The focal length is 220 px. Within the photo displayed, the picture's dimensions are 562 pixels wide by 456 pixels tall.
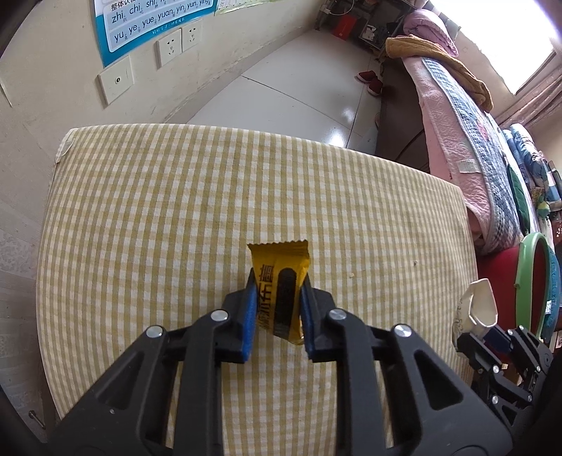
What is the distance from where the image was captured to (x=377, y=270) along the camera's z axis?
0.574ft

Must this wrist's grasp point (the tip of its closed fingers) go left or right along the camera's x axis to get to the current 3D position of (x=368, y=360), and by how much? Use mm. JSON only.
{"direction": "right", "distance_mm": 27}

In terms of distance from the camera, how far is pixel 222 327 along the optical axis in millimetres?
73

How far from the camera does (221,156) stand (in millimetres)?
169

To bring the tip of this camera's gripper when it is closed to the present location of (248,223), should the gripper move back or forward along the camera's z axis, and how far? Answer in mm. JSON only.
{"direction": "forward", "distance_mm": 27}

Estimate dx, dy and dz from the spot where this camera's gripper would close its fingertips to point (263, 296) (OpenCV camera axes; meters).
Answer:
(-0.008, 0.004, -0.025)

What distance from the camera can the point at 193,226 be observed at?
0.15 metres

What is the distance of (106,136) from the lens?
0.14 meters

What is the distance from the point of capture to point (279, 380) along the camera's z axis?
12.4cm

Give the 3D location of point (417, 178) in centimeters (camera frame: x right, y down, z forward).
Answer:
(17.9, -5.4, 23.5)

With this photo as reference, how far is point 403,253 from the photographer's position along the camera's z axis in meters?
0.19

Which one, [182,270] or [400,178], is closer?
[182,270]

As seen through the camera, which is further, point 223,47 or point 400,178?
point 223,47

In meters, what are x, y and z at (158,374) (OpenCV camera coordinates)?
(-0.038, 0.049, 0.048)

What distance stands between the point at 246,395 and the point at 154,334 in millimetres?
100

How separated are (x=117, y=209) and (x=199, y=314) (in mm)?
100

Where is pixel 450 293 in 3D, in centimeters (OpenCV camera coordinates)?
(21.2, 9.0, 19.4)

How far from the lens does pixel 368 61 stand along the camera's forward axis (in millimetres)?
1345

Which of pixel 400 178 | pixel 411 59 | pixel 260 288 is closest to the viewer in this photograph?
pixel 260 288

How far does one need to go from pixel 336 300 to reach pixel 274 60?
4.085 feet

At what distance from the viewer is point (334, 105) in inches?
37.08

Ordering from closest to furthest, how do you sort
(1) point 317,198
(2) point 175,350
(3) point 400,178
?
(2) point 175,350, (1) point 317,198, (3) point 400,178

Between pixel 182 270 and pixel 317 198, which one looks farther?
pixel 317 198

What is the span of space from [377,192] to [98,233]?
254 millimetres

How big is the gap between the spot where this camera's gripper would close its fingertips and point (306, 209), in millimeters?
66

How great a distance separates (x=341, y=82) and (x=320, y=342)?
1351 millimetres

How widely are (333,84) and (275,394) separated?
4.298ft
